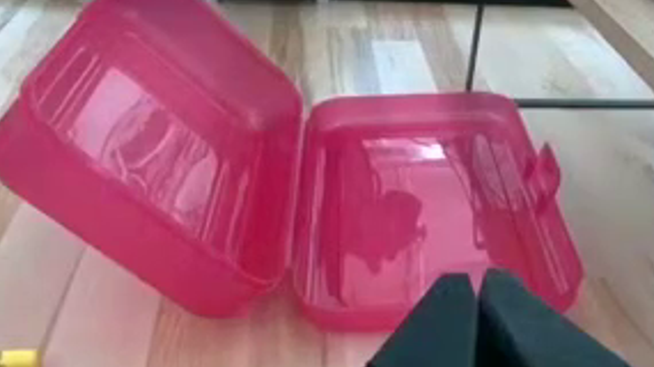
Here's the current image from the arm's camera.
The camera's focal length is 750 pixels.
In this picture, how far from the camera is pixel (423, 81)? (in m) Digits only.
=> 0.596
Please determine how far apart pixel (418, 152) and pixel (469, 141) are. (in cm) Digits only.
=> 3.6
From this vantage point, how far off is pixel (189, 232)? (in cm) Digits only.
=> 32.3
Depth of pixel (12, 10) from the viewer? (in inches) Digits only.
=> 27.6
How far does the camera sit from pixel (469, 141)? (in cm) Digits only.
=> 49.8
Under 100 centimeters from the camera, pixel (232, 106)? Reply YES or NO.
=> YES
